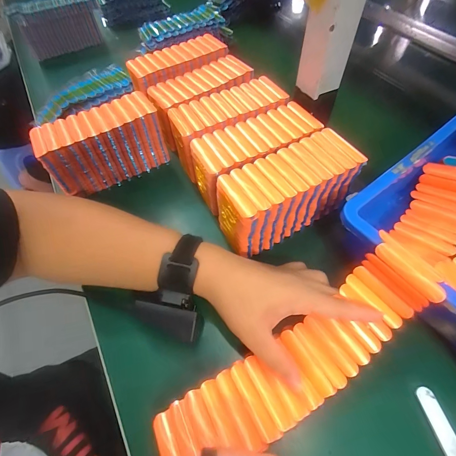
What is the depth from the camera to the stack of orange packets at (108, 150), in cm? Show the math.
Edge pixels: (35, 157), (157, 113)
Physical size across the line of sight ≈ 18.4 cm
Size in pixels = sqrt((157 - 35)^2 + (157 - 113)^2) = 130 px
Focal length ≈ 290 px
Distance from the camera = focal length * physical size / size in pixels = 290 * 18.4 / 130 = 41.0 cm
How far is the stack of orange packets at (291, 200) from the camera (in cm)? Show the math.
Edge pixels: (219, 224), (366, 157)
Physical size across the line of sight ≈ 19.2 cm
Size in pixels = sqrt((366 - 219)^2 + (224 - 157)^2) = 162 px
Distance from the camera = focal length * physical size / size in pixels = 290 * 19.2 / 162 = 34.4 cm
